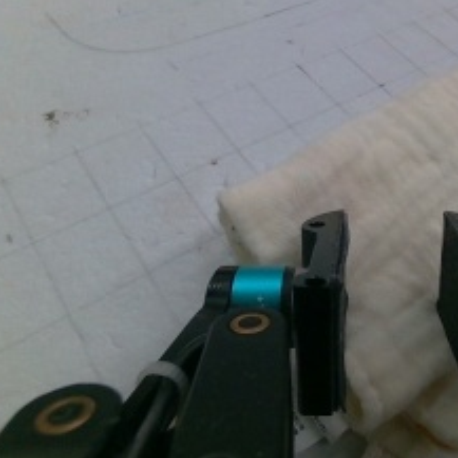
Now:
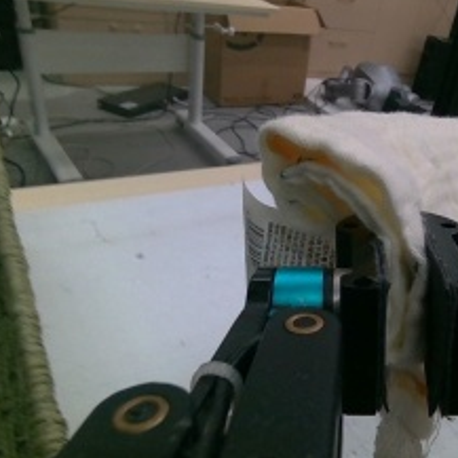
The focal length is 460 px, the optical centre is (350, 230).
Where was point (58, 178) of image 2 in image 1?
out of view
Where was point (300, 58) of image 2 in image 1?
out of view
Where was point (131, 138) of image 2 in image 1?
out of view
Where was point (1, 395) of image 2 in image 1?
out of view
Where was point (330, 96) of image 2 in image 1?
out of view
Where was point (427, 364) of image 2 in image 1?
on the gripper
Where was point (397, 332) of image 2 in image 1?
moved
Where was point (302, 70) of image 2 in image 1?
out of view
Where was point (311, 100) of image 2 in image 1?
out of view
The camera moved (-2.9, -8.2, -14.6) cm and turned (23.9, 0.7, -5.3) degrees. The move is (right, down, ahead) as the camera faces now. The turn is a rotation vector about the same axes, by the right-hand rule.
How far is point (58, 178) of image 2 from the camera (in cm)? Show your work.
Same point in image 1: out of view, so can't triangulate
Estimated depth ≈ 151.1 cm
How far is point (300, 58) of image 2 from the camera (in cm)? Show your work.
Same point in image 1: out of view, so can't triangulate
Estimated depth ≈ 254.7 cm
